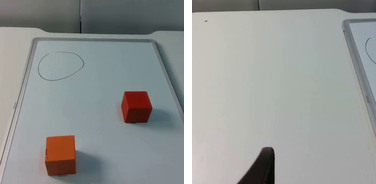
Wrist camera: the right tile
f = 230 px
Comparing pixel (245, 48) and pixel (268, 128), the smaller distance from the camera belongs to pixel (268, 128).
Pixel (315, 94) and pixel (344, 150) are 14.0 cm apart.
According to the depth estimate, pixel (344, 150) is 41.8 cm from the camera.
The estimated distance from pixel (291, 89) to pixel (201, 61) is 24.4 cm.
